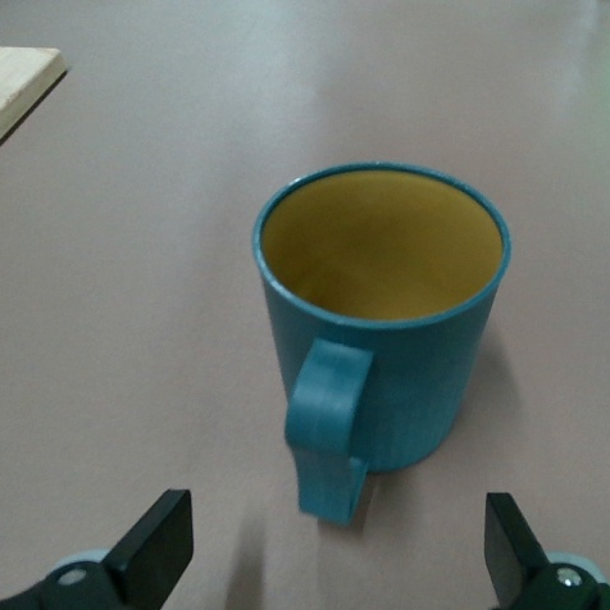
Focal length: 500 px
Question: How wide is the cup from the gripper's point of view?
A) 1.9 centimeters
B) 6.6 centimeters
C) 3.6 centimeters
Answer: B) 6.6 centimeters

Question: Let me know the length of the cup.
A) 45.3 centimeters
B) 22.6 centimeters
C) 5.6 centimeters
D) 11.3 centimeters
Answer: D) 11.3 centimeters

